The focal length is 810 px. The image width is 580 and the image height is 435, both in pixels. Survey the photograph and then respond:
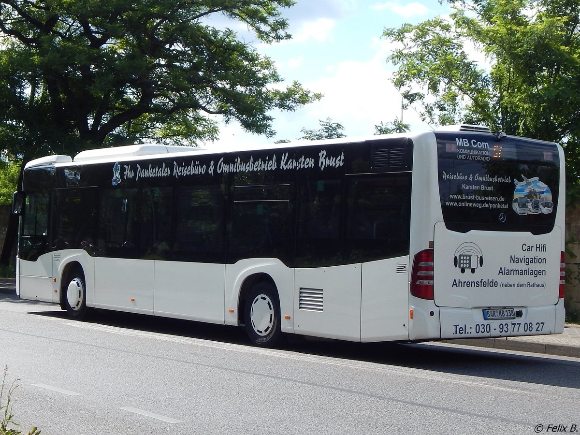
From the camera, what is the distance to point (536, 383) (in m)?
8.84

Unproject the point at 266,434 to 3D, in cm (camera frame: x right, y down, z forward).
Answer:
(-18, 165, 615)

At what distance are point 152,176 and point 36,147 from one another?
45.4 feet

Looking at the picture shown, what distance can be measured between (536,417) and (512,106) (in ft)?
32.2

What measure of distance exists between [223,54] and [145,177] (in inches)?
602

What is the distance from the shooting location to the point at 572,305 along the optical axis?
14.8 m

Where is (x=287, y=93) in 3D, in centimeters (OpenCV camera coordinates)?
(-10, -468, 3045)

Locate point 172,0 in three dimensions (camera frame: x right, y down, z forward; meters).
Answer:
(-3.91, -7.24, 26.95)

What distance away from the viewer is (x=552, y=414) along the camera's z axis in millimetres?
7008

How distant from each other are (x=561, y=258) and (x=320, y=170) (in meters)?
3.46

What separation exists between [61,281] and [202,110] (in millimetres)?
13748

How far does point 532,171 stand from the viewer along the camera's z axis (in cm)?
1056

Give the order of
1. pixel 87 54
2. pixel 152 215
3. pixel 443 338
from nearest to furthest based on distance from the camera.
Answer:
pixel 443 338 → pixel 152 215 → pixel 87 54

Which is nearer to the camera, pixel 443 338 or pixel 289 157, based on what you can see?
pixel 443 338

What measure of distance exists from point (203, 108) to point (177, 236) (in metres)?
16.0

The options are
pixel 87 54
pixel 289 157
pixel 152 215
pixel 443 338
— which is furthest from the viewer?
pixel 87 54

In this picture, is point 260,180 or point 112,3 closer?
point 260,180

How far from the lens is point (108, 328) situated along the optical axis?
1410cm

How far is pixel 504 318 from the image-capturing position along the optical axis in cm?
1013

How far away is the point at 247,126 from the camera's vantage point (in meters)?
28.1

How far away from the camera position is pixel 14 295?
2245 cm

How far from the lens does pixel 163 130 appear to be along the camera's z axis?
34.1 metres
